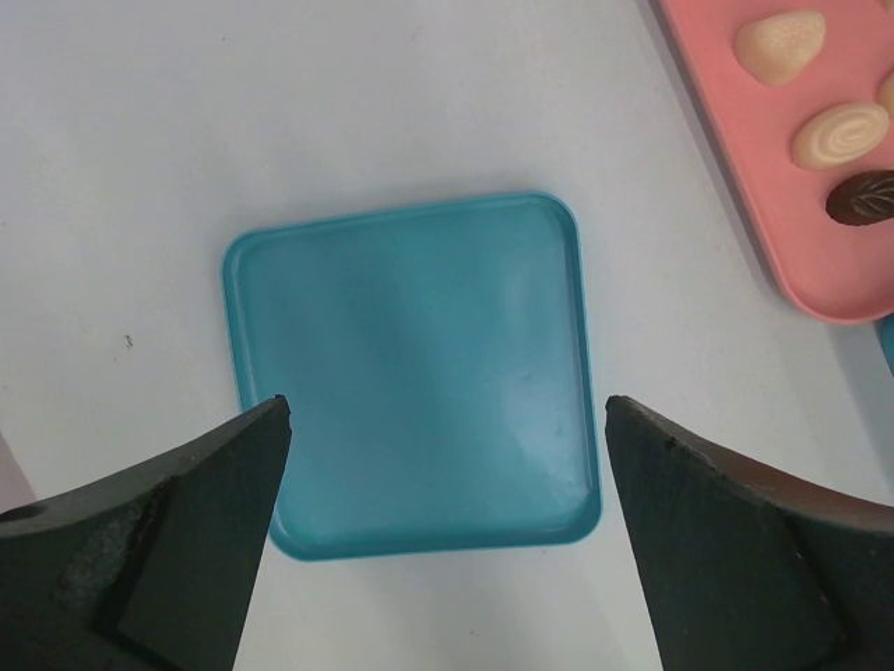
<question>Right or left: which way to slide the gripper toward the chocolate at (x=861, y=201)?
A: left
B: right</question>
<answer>B</answer>
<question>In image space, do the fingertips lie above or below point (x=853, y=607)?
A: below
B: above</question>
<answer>B</answer>
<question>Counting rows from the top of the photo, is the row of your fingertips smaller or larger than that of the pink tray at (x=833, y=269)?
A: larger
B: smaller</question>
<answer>A</answer>
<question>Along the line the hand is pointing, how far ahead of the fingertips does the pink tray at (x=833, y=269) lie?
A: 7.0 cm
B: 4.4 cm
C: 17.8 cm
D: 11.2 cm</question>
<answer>D</answer>
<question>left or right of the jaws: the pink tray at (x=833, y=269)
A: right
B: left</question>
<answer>A</answer>
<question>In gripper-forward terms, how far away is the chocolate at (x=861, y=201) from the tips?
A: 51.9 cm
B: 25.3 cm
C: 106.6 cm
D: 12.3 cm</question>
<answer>D</answer>
